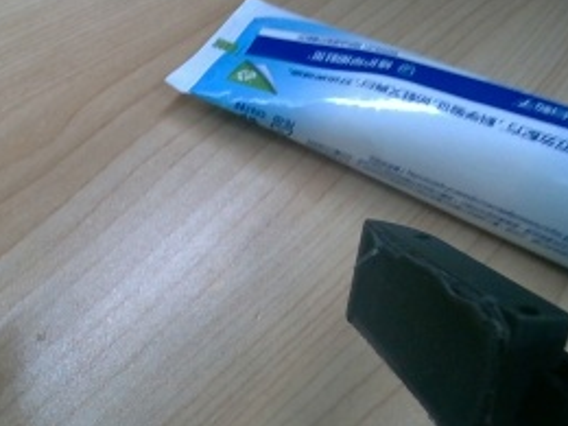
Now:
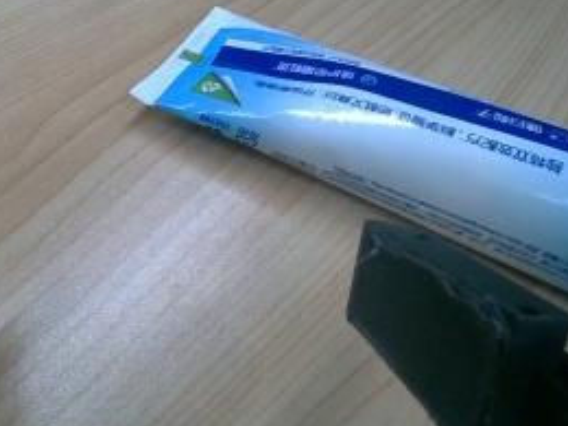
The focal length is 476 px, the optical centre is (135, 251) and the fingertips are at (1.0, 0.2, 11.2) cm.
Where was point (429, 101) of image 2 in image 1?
[468, 91]
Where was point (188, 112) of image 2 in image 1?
[224, 100]
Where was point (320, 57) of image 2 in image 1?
[356, 47]
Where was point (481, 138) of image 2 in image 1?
[522, 128]
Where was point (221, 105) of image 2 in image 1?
[257, 94]
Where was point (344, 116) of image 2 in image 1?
[381, 105]
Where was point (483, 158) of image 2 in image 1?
[523, 148]
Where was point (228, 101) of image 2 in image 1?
[263, 90]
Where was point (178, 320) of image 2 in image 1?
[212, 304]
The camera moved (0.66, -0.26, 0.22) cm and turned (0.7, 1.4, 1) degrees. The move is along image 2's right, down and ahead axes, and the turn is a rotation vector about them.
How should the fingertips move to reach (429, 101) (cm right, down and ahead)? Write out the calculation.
In image 1: (468, 91)
Lens distortion: small
Corrected for the turn = (468, 91) rotated by (-0.7, -1.4, -1) degrees = (447, 94)
Disparity in x = 447 - 429 = 18 px
Pixels from centre = 447 - 135 = 312 px
Depth = (focal length * move right - pixels from centre * move ahead) / disparity = (476 * 0.66 - 312 * 0.22) / 18 = (314.16 - 68.64) / 18 = 245.52 / 18 = 13.6 cm
Right of the camera = (x - centre x) * depth / focal length = (429 - 135) * 13.6 / 476 = 8.4 cm
Down from the camera = (y - centre y) * depth / focal length = (101 - 251) * 13.6 / 476 = -4.3 cm
Offset = (right, down, depth) - fingertips = (8.4, -4.3, 13.6) - (1.0, 0.2, 11.2) = (7.4, -4.5, 2.4) cm
Between the fingers? no
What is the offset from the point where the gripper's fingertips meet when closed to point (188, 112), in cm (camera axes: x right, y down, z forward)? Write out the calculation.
In image 1: (224, 100)
Lens distortion: small
Corrected for the turn = (224, 100) rotated by (-0.7, -1.4, -1) degrees = (209, 106)
Disparity in x = 209 - 188 = 21 px
Pixels from centre = 209 - 135 = 74 px
Depth = (focal length * move right - pixels from centre * move ahead) / disparity = (476 * 0.66 - 74 * 0.22) / 21 = (314.16 - 16.28) / 21 = 297.88 / 21 = 14.2 cm
Right of the camera = (x - centre x) * depth / focal length = (188 - 135) * 14.2 / 476 = 1.6 cm
Down from the camera = (y - centre y) * depth / focal length = (112 - 251) * 14.2 / 476 = -4.1 cm
Offset = (right, down, depth) - fingertips = (1.6, -4.1, 14.2) - (1.0, 0.2, 11.2) = (0.6, -4.3, 3.0) cm
Between the fingers? no
